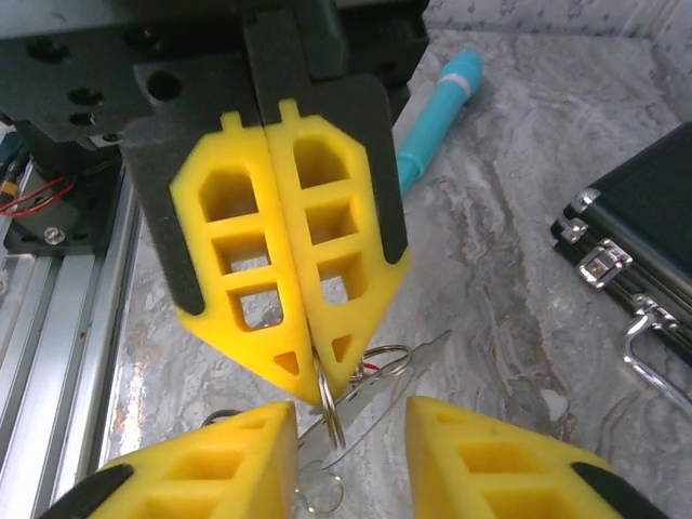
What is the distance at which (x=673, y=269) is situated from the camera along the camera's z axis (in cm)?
29.6

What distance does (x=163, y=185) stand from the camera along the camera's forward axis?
0.08 metres

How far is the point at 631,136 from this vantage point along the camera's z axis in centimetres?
49.5

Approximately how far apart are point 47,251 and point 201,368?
154mm

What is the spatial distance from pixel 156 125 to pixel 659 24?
86.0cm

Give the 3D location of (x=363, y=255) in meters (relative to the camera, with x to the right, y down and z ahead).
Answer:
(0.003, -0.001, 0.091)

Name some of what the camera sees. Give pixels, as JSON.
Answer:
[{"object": "flat silvery key", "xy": [394, 372]}]

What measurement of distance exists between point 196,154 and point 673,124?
638 mm

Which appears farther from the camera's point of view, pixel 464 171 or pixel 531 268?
pixel 464 171

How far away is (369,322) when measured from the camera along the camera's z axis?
0.308ft

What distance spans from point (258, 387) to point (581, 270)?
10.66 inches

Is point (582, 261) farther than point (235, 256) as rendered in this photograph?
Yes

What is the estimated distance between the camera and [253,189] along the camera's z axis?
0.08m

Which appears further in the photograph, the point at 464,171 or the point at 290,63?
the point at 464,171

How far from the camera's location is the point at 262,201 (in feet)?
0.27

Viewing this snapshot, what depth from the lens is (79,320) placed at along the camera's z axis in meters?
0.29

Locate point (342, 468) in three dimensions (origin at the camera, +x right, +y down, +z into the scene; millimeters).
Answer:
(-3, 126, 254)

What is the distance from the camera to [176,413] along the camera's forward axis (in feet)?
0.86
